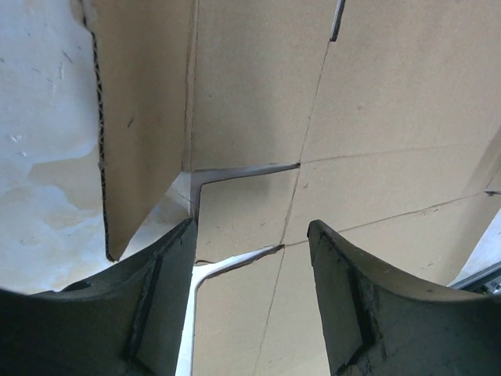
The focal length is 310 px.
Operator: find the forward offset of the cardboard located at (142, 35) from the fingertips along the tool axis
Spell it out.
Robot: two centimetres
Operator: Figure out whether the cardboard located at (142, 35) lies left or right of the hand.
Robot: left
